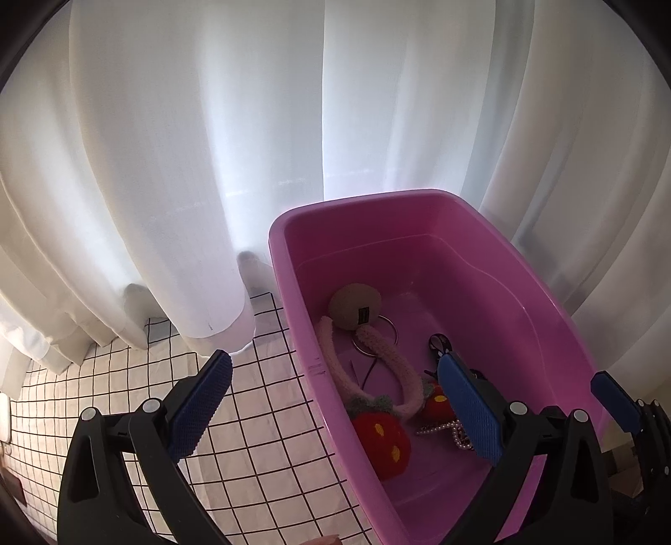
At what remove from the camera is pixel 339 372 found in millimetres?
238

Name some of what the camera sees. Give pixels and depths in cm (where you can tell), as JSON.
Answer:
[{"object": "pink plastic tub", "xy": [294, 268]}, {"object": "beige round pouch", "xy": [355, 310], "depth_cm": 35.2}, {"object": "black grid", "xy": [235, 445], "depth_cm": 26.8}, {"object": "pearl bracelet", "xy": [458, 439]}, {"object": "metal ring", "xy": [388, 327]}]

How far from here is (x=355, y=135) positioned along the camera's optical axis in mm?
256

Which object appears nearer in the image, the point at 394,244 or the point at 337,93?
the point at 337,93

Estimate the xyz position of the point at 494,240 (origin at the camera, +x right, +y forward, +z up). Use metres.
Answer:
(0.190, 0.265, 0.048)

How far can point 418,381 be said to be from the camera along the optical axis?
29.9 centimetres

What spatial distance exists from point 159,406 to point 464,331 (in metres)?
0.38

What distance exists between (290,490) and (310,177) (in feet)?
1.21

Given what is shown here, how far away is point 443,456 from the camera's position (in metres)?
0.26

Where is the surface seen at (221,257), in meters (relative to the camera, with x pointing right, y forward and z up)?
(-0.120, 0.251, 0.025)

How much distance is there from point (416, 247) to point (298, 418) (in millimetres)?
289

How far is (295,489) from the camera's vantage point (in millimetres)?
238

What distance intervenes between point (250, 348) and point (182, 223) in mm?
228

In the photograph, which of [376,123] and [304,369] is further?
[376,123]

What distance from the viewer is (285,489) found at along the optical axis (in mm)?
236

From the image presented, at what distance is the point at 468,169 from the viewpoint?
31.5 cm

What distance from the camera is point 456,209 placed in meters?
0.30

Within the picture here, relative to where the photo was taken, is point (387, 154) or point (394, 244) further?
point (394, 244)
